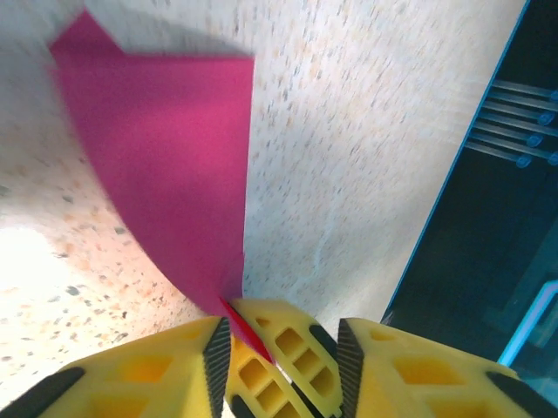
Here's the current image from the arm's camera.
Distance from the surface at x=381, y=384 to the surface at x=488, y=275?
1: 1087 millimetres
2: 651 millimetres
2: 651 millimetres
From the camera, how far is the surface at x=37, y=298?
1: 989 millimetres
2: 112 millimetres
3: 232 millimetres
4: 479 millimetres
2: 112 millimetres
What's farther from the viewpoint: the surface at x=381, y=384 or the surface at x=498, y=306?
1: the surface at x=381, y=384
2: the surface at x=498, y=306
2: the surface at x=498, y=306
What's the distance to the surface at x=459, y=168 from the camera position?
1: 1268 millimetres
2: 608 millimetres
2: 608 millimetres
In the actual world, the surface at x=498, y=306 is how far from the surface at x=482, y=225?
1: 74 millimetres
2: 145 millimetres
2: 145 millimetres
